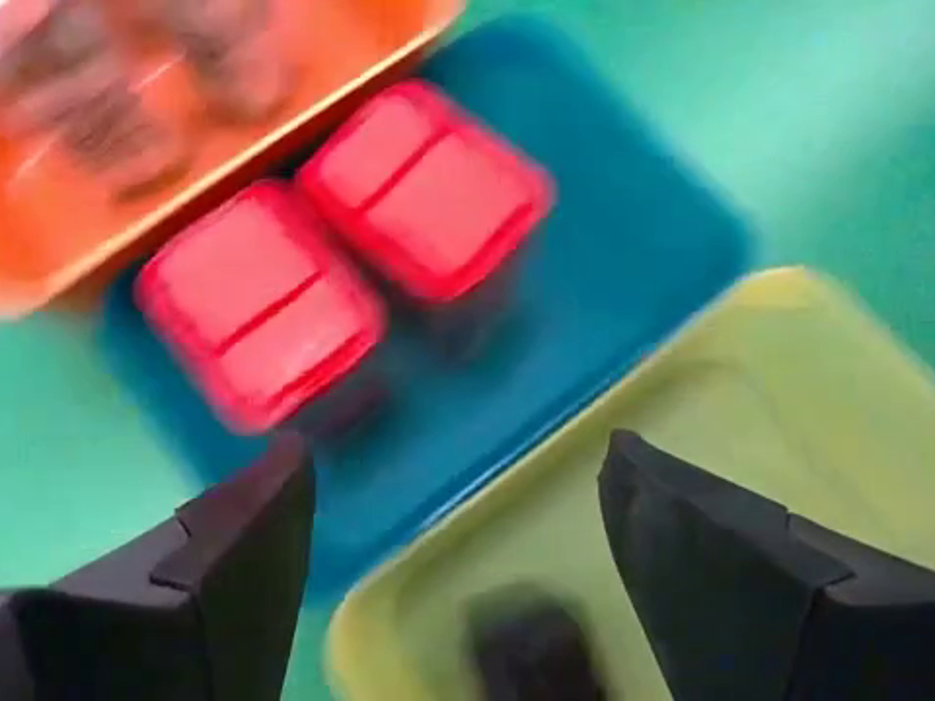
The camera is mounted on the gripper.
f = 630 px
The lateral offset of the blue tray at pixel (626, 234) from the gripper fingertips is 8.4 centimetres right.
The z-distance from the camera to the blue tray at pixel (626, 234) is 26.1 centimetres.
